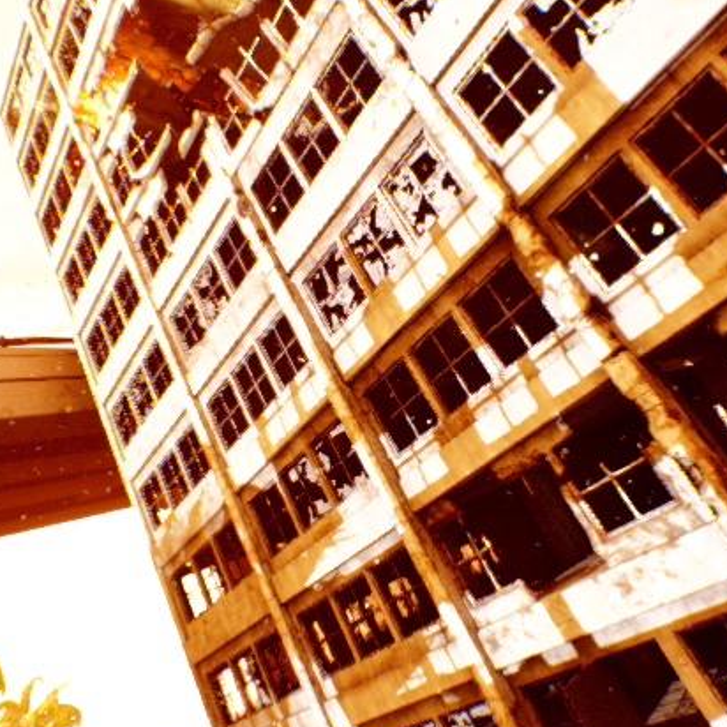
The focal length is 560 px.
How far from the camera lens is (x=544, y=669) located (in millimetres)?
9079

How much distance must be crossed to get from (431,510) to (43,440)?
20.6 metres

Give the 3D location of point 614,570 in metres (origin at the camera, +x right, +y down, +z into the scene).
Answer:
(3.74, 3.08, 8.15)

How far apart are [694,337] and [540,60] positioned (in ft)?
18.9

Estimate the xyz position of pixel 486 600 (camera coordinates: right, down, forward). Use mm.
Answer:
(2200, 4233, 9840)

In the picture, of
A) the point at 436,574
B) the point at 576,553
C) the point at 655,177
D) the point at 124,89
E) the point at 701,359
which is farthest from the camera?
the point at 124,89

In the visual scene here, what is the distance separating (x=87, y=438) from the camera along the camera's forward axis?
84.9 feet

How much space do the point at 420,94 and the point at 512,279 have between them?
13.6 feet

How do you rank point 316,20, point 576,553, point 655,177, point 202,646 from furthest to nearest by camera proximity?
point 202,646 > point 576,553 > point 316,20 > point 655,177

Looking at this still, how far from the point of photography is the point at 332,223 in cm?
1207

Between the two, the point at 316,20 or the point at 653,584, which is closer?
the point at 653,584

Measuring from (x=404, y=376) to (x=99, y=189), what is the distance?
12.6 meters

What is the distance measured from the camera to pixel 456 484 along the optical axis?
10020 millimetres

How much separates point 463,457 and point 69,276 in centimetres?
1867

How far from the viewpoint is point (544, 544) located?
14615 millimetres

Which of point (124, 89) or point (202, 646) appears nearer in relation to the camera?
point (202, 646)

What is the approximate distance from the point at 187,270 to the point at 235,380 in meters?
3.60

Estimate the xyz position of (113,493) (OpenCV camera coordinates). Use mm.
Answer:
(-13787, 7248, 31649)

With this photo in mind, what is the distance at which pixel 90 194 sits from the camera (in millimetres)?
19830

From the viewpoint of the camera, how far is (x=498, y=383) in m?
9.51

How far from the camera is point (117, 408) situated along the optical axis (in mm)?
19416

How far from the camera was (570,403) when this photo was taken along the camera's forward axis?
8.54 meters

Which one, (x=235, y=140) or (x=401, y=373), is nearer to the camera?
(x=401, y=373)
